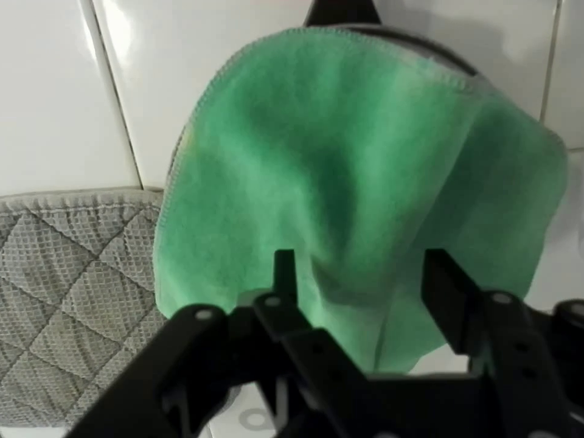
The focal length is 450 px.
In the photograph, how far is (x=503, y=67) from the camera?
22.5 centimetres

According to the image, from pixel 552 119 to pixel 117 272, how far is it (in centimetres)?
26.0

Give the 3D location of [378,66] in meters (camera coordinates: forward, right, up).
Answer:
(0.146, 0.028, 0.050)

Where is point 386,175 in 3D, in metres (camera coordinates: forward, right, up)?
(0.149, 0.031, 0.014)

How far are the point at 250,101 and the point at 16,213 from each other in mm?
173

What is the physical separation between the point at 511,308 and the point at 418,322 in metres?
0.07

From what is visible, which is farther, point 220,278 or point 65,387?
point 65,387

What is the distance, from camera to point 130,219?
0.25 metres

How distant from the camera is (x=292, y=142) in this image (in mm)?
159

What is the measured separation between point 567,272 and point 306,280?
20.3cm

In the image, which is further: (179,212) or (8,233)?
(8,233)

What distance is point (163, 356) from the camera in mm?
99

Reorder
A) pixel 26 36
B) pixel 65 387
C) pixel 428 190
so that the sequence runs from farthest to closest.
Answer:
pixel 65 387, pixel 26 36, pixel 428 190

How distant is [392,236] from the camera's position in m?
0.15

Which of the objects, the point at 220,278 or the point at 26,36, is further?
the point at 26,36

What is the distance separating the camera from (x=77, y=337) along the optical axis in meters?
0.29

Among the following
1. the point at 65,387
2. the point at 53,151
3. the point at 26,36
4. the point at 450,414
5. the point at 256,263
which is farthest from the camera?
the point at 65,387

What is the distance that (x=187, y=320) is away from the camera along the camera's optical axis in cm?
11.3

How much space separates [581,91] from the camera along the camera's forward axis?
231 mm

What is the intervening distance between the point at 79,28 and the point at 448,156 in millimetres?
183

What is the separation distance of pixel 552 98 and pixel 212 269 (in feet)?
0.63

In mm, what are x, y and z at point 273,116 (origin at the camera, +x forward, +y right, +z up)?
(160, -7, 37)

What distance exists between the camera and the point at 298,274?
6.53 inches
